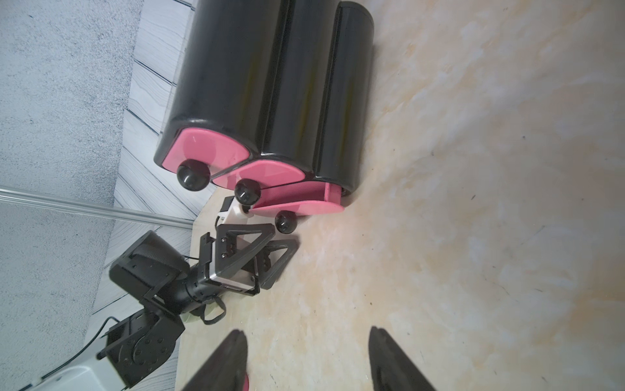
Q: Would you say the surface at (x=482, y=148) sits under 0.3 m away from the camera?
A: Yes
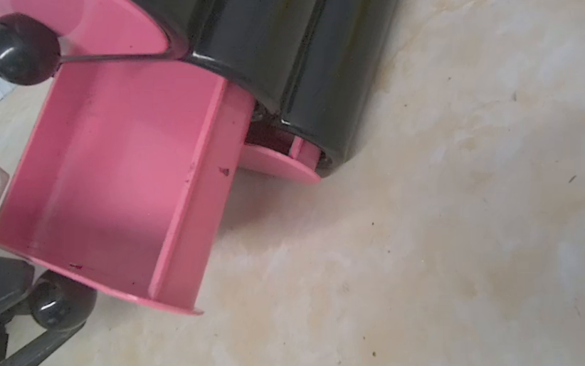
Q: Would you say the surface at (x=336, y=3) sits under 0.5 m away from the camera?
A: Yes
